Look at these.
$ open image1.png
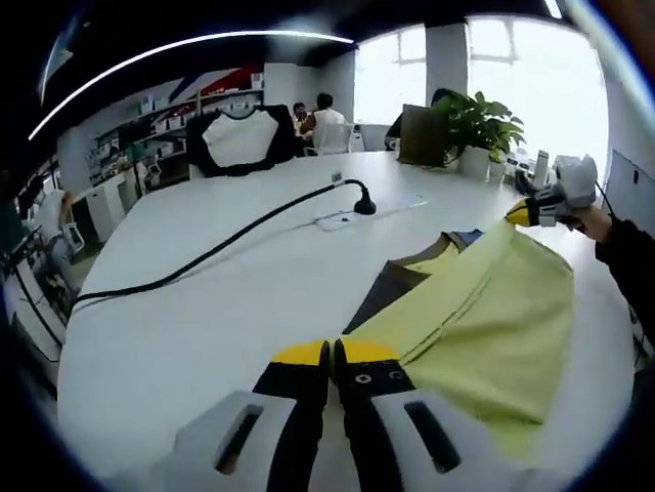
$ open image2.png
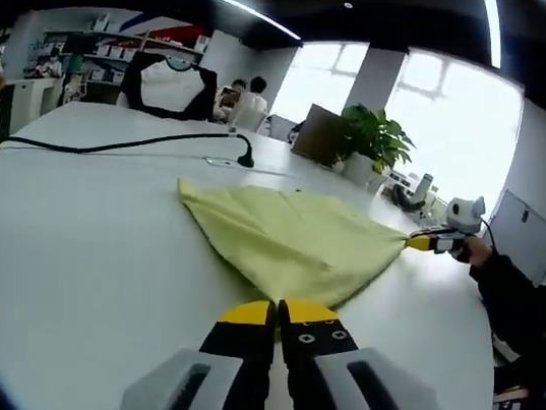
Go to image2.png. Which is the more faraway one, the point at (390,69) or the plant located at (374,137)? The point at (390,69).
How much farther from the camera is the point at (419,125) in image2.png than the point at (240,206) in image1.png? 160.7 cm.
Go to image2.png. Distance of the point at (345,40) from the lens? 264.7 cm.
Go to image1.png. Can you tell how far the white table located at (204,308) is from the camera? 17.4 cm.
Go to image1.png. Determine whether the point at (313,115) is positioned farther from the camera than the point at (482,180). Yep.
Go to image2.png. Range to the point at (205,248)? 17.6 cm.
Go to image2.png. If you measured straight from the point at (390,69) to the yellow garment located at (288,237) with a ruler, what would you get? 310.0 cm.
